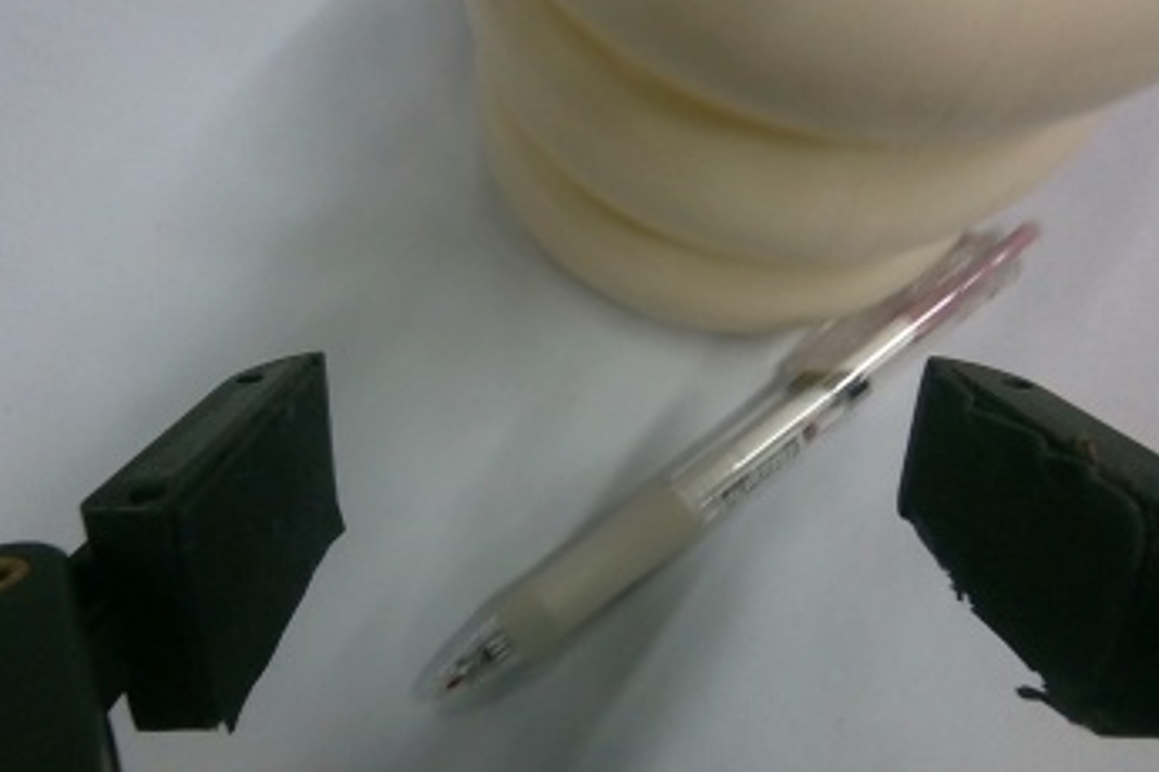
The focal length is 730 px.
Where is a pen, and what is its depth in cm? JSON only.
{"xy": [549, 602], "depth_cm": 12.6}
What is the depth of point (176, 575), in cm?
6.4
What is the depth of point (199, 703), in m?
0.068
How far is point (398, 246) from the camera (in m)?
0.152
